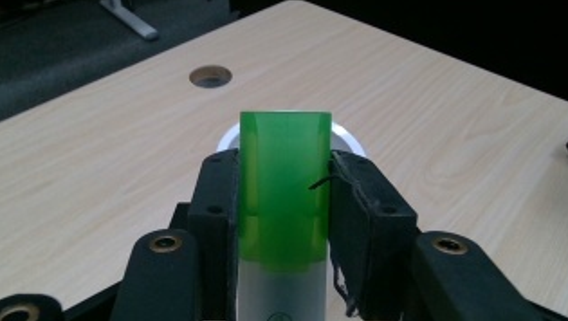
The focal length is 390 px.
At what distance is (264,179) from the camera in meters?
0.089

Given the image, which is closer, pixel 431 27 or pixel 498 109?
pixel 498 109

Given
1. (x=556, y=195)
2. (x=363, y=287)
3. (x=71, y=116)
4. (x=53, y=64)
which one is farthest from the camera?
(x=53, y=64)

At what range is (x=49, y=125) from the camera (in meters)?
0.375

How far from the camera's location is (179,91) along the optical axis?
430mm

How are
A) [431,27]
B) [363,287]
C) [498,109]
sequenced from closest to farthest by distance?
[363,287]
[498,109]
[431,27]

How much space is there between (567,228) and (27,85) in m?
1.731

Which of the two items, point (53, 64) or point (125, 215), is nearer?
point (125, 215)

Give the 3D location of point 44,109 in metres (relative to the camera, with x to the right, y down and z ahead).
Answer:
(-0.253, -0.054, 0.393)

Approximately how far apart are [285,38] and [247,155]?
47.2 cm

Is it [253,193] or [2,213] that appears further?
[2,213]

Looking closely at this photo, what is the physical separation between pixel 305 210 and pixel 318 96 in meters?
0.357

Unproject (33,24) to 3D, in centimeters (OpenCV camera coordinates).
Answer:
(-124.9, -68.0, 185.2)

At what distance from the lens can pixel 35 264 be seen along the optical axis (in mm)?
266

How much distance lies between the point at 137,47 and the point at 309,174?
185.8 centimetres

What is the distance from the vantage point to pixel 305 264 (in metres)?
0.093

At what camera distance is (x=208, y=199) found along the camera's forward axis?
0.259 ft

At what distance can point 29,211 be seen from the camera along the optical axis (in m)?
0.298

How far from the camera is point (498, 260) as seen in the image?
30.0cm

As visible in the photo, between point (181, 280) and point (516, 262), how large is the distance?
309 mm

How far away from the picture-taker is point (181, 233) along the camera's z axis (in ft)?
0.235

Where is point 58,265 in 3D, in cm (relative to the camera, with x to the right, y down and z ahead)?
(-16.1, 7.6, 26.6)
